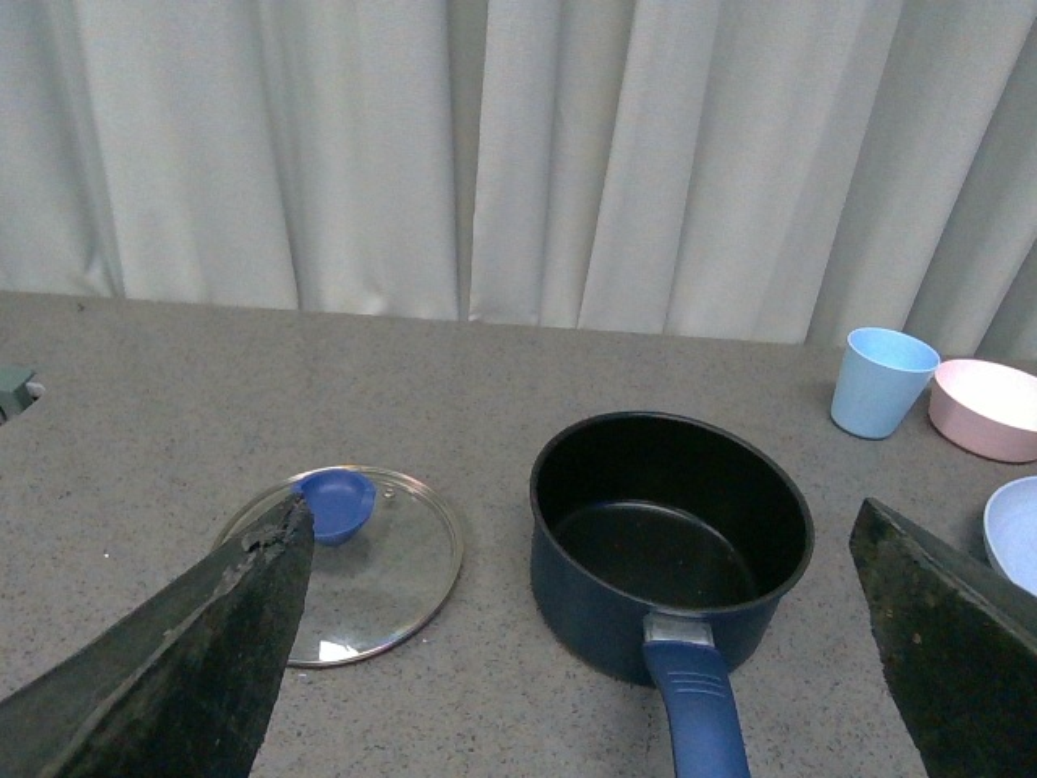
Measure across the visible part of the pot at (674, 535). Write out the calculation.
Actual span ≈ 13.5 cm
Opposite edges: (532, 554), (769, 621)
Span in pixels = √((769 − 532)² + (621 − 554)²) = 246 px
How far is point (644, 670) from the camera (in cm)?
35.9
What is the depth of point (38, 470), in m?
0.493
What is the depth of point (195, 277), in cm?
72.0
